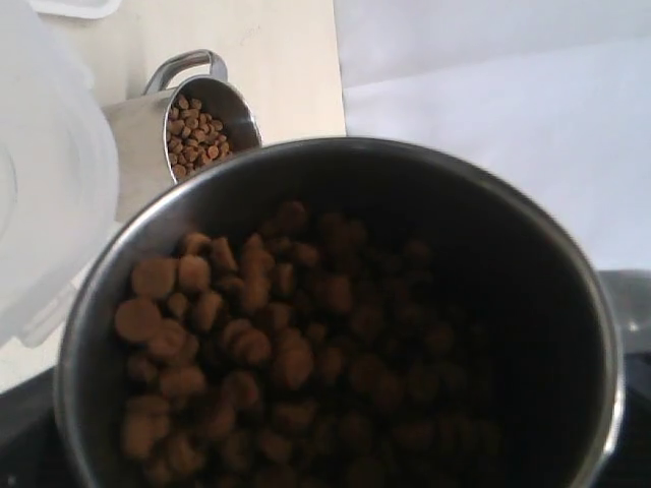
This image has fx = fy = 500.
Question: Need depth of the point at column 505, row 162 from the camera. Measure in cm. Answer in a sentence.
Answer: The depth of the point at column 505, row 162 is 52.1 centimeters.

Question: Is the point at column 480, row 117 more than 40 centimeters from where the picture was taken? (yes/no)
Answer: Yes

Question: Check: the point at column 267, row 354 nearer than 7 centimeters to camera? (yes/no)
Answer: No

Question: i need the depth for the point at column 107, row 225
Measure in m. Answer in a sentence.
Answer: From the viewpoint of this photo, the point at column 107, row 225 is 0.120 meters away.

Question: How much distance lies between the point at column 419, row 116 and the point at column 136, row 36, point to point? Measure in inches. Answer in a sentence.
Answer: Going straight from the point at column 419, row 116 to the point at column 136, row 36 covers 12.6 inches.

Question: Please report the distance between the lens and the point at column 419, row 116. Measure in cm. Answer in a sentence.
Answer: Looking through the camera, the point at column 419, row 116 is about 56.5 centimeters away.

